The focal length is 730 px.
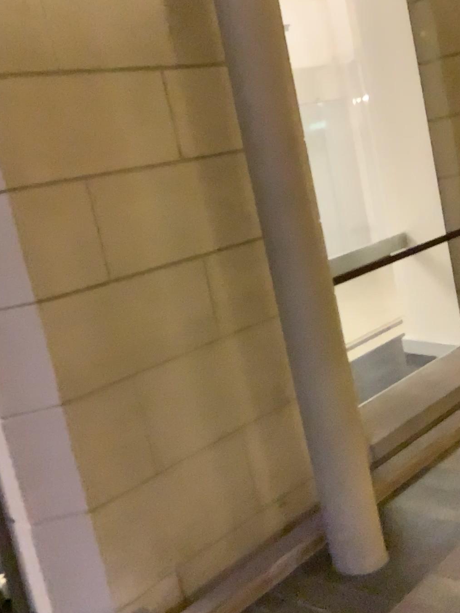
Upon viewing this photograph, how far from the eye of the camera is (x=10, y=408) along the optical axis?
263 cm

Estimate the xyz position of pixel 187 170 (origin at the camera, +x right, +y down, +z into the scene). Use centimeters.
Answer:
(-18, -58, 308)

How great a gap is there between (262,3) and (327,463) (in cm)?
171

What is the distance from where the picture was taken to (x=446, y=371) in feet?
15.4

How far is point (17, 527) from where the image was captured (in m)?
2.74

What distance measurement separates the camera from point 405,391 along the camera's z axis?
446 cm

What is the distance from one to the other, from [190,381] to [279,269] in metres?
0.68

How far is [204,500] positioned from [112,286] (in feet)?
3.28

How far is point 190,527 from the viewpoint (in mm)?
3029

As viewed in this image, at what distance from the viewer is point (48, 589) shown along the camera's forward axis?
2.74 metres

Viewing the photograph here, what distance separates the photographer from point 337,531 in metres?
2.87

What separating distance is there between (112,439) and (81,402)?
0.20m

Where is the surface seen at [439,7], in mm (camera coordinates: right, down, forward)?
(1371, -1958, 4763)

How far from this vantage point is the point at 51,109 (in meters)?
2.63

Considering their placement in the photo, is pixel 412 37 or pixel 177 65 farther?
pixel 412 37

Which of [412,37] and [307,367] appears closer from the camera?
[307,367]

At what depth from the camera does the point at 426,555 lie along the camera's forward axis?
287 cm

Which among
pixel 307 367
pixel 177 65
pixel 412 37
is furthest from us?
pixel 412 37

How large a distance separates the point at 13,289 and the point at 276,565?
1.50 m

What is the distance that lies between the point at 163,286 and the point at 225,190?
0.56 metres

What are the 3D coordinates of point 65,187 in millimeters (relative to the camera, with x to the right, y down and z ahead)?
(-605, -436, 2665)

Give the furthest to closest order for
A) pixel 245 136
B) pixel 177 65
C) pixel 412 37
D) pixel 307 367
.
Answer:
1. pixel 412 37
2. pixel 177 65
3. pixel 307 367
4. pixel 245 136

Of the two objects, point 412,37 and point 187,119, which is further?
point 412,37
